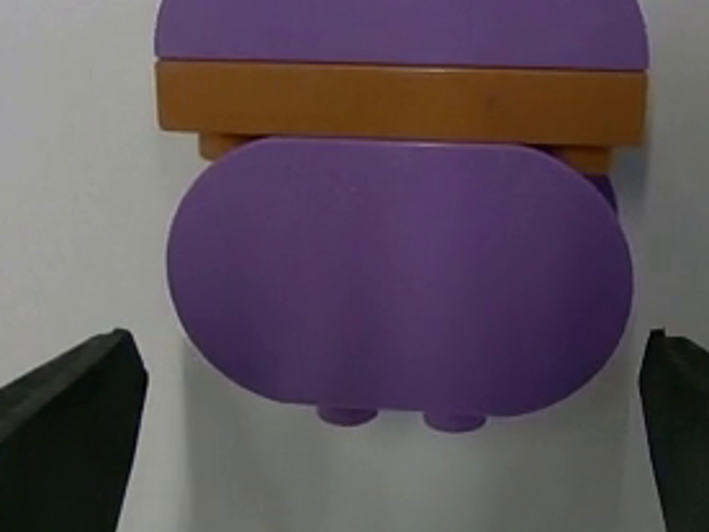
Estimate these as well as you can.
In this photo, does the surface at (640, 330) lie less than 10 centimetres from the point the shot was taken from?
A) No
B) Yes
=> A
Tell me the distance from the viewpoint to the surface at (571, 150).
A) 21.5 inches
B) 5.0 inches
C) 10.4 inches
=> B
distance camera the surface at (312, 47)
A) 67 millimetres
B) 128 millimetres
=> B
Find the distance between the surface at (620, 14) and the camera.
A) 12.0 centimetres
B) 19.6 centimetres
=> A
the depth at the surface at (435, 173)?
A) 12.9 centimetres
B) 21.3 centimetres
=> A
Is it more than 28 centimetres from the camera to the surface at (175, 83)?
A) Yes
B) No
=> B
